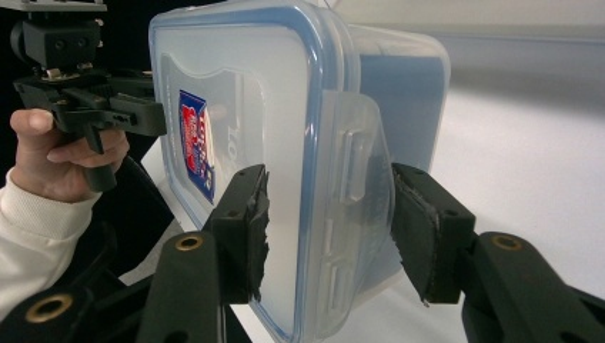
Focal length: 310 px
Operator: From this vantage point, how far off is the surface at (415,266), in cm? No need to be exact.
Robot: About 8 cm.
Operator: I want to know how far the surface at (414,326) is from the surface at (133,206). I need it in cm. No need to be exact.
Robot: Around 116 cm, point to point.
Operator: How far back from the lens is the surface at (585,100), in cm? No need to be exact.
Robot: Roughly 18 cm from the viewpoint.
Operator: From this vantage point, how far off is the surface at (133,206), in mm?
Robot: Roughly 1117 mm from the viewpoint.
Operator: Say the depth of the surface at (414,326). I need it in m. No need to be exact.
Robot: I'd say 0.17 m.
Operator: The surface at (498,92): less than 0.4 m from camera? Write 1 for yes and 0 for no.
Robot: 1
